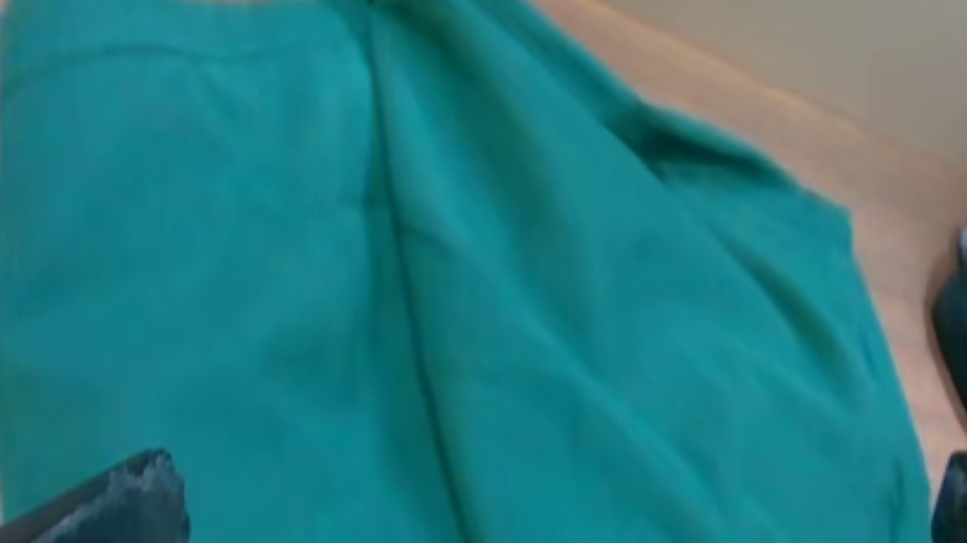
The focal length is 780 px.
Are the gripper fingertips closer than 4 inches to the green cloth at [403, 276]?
no

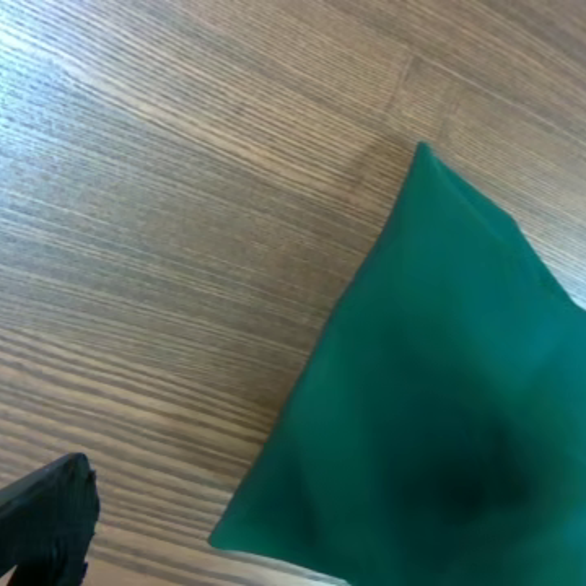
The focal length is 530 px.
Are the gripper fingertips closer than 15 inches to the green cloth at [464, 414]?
yes

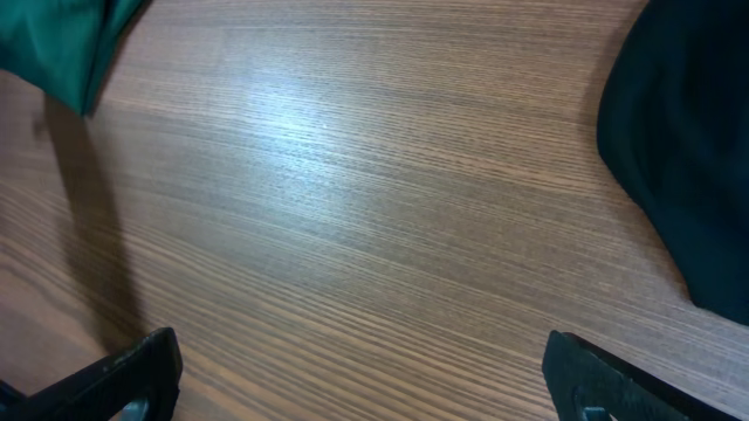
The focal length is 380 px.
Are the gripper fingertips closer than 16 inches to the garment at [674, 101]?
yes

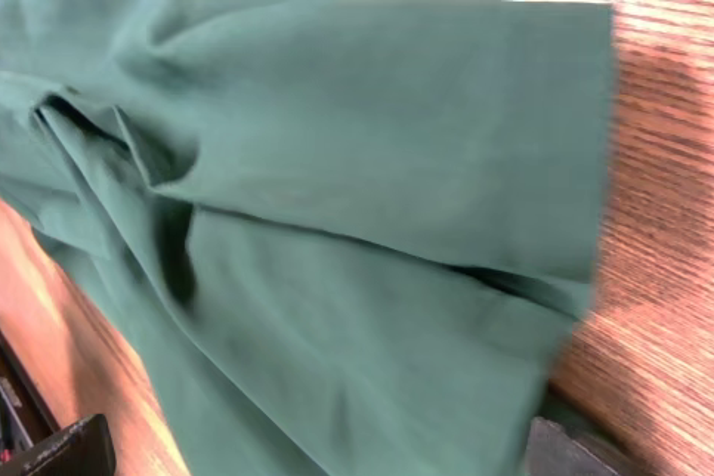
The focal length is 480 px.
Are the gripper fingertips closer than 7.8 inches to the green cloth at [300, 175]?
yes

